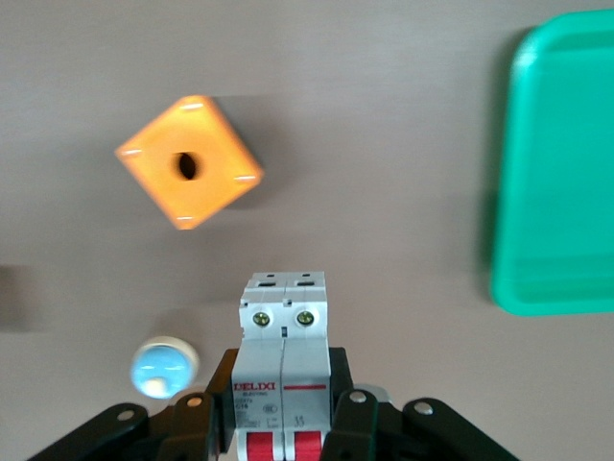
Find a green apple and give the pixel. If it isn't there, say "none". none
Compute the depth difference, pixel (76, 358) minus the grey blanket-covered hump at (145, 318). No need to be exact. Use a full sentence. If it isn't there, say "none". none
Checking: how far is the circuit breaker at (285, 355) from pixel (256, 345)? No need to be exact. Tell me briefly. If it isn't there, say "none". Straight-line distance, the circuit breaker at (285, 355) to pixel (256, 345): 14 mm.
